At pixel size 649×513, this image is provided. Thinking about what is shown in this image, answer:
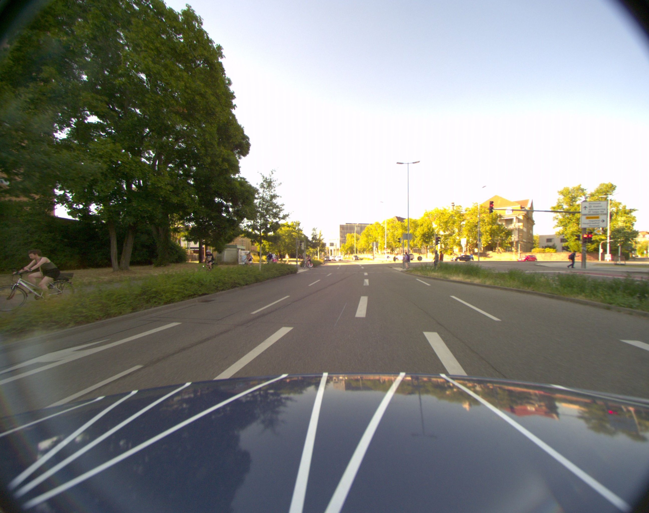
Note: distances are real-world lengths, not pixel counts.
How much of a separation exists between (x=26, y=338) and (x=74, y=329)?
2.25 ft

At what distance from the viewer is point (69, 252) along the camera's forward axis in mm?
18768

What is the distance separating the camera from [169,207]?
1602 centimetres

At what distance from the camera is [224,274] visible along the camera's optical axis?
10.7 meters

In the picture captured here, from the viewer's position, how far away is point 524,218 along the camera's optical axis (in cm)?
7656

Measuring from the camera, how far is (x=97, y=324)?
222 inches

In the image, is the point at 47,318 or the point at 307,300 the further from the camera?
the point at 307,300

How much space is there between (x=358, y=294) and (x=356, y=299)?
1273mm

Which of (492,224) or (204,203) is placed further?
(492,224)

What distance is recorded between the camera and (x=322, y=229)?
45.4 metres

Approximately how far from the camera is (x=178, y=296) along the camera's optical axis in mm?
7785

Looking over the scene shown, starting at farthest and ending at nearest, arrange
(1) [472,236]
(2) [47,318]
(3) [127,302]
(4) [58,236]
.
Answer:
(1) [472,236] > (4) [58,236] > (3) [127,302] > (2) [47,318]

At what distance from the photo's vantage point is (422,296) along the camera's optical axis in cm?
892

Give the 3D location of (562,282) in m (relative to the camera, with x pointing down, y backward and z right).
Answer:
(0.77, -7.64, 7.94)

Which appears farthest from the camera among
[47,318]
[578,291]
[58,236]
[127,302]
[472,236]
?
[472,236]

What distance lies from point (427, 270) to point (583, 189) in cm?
8753

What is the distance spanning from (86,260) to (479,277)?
31904 mm

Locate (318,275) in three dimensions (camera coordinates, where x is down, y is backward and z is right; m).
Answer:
(1.39, -18.74, -0.58)

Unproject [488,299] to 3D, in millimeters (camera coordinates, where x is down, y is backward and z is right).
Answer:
(1428, -7975, 5687)

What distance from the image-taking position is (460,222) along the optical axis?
75.8 meters

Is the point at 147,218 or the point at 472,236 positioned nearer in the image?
the point at 147,218

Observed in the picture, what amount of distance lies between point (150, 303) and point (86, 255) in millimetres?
21054

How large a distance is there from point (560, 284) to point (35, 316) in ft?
48.0
